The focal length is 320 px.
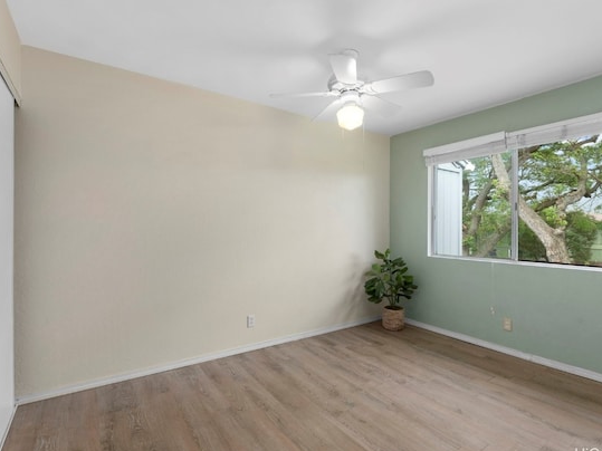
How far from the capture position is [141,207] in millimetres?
2666

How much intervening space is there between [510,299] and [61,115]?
13.6 ft

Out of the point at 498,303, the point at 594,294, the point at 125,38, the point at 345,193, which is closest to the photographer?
the point at 125,38

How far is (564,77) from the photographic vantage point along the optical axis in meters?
2.58

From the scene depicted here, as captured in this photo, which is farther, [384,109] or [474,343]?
[474,343]

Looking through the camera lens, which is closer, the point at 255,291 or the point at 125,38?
the point at 125,38

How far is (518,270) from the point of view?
9.97 feet

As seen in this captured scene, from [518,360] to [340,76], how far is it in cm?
298

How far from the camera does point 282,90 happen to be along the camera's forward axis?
115 inches

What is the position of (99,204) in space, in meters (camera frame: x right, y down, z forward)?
(-1.55, -0.16, 2.51)

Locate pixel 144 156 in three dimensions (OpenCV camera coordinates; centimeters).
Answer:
(-129, -57, 267)

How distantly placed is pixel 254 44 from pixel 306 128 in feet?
4.88

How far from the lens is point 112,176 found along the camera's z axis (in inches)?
100

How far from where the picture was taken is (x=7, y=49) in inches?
74.5

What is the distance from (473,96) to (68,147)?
3.46 m

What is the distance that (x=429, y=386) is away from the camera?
248cm

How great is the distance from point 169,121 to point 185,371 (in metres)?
2.15

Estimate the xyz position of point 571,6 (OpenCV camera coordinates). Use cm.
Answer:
(153, -124, 175)

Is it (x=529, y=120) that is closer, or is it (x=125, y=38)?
(x=125, y=38)

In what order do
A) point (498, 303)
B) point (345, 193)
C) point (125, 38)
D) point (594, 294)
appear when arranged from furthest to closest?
point (345, 193), point (498, 303), point (594, 294), point (125, 38)

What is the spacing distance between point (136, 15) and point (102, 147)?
41.1 inches

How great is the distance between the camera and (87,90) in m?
2.45

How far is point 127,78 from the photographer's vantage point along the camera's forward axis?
260cm
